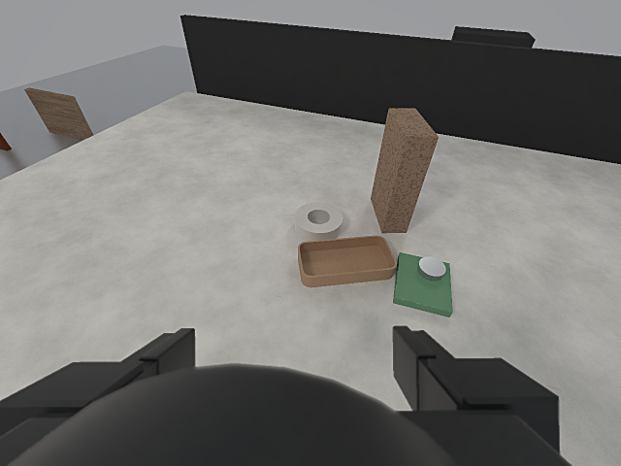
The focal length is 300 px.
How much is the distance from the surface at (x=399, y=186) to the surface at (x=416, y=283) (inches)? 4.7
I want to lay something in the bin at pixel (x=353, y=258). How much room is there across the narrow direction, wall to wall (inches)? 2.1
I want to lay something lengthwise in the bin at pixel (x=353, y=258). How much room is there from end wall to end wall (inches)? 4.4
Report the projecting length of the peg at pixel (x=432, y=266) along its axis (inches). 0.4
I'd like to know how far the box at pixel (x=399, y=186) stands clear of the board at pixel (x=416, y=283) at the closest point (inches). 1.8
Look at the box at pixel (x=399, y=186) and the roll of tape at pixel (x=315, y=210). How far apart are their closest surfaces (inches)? 2.2
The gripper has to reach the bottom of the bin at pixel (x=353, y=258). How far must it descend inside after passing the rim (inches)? 0.7
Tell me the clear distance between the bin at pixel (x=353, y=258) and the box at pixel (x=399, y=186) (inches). 1.1
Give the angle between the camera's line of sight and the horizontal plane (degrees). 43
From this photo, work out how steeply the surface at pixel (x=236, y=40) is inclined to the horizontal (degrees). 90
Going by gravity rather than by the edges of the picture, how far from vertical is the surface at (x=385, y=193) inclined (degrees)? 0
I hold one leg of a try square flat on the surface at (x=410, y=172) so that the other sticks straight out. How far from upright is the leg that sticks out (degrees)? 90
